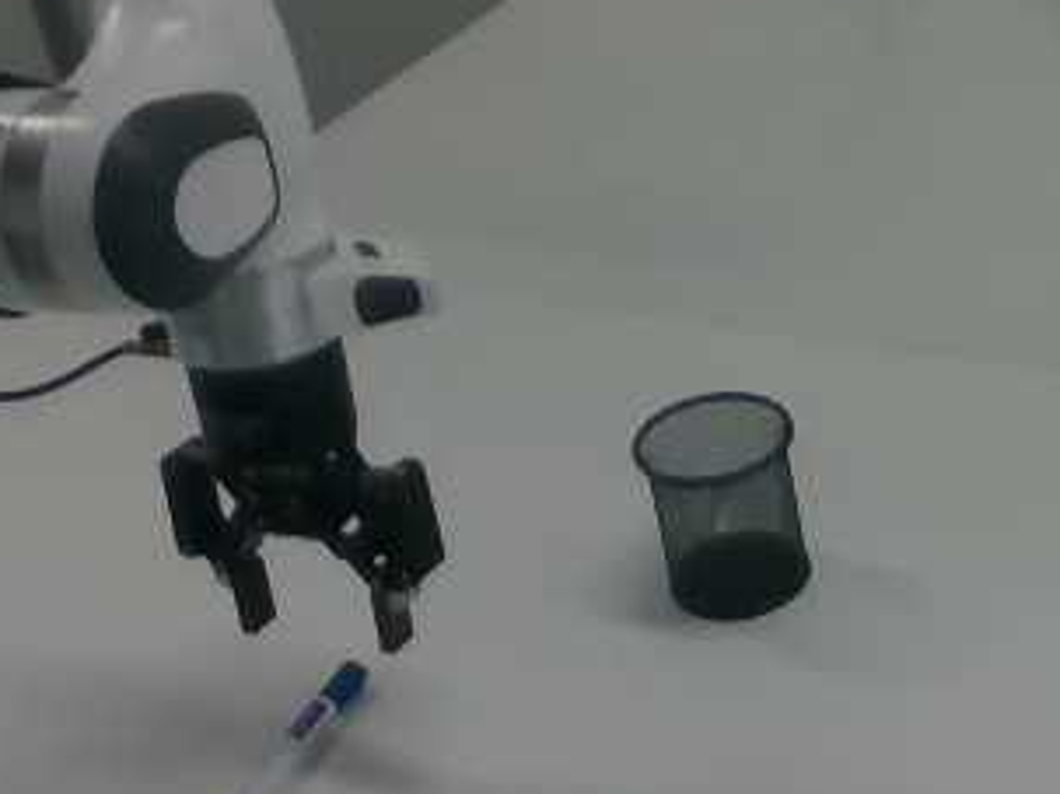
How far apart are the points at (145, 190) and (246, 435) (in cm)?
17.7
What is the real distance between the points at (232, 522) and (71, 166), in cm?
26.0
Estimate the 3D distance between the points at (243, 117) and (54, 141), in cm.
8.7
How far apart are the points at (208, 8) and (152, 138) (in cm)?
8.2
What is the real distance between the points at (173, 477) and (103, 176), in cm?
25.7
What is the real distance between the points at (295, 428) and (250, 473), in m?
0.059
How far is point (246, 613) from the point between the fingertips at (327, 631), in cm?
4.4
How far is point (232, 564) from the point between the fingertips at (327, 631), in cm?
6.0
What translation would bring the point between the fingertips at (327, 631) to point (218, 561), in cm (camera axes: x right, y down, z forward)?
-5.3, -3.7, -1.2
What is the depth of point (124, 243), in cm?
87.6
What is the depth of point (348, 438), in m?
1.052
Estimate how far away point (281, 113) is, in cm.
97.2
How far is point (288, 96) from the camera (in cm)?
97.7
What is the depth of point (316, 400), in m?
1.028
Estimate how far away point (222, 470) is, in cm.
107.5
